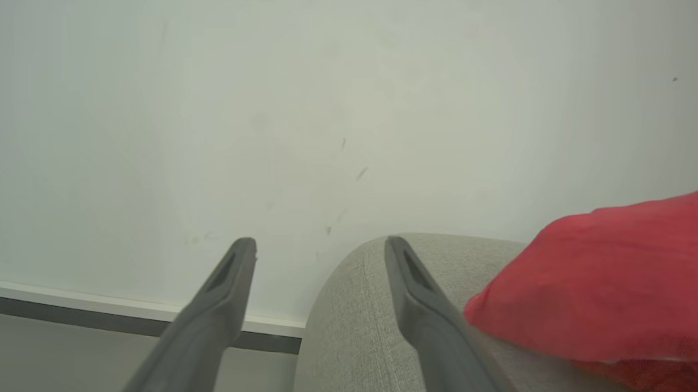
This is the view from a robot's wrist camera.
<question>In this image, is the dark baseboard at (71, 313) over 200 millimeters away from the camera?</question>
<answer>Yes.</answer>
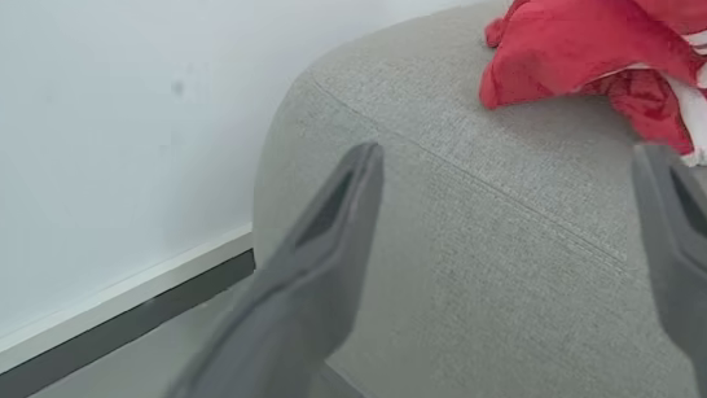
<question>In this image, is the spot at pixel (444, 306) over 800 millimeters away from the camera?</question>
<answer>No.</answer>
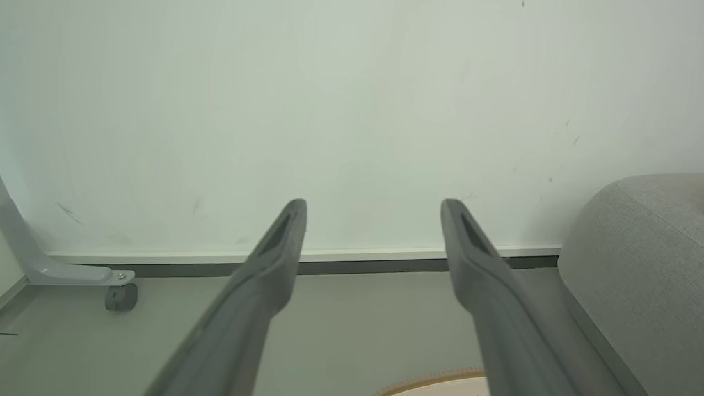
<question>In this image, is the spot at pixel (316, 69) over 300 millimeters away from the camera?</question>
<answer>Yes.</answer>
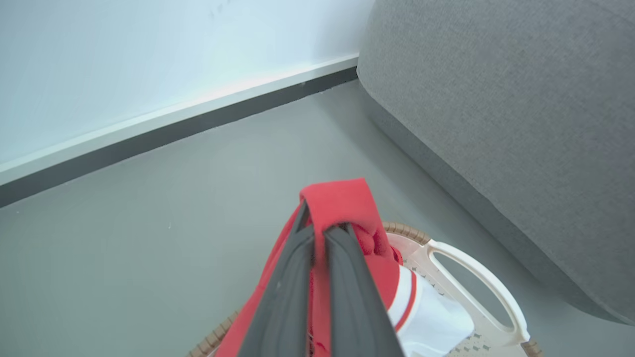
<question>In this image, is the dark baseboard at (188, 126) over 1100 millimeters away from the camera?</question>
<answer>No.</answer>
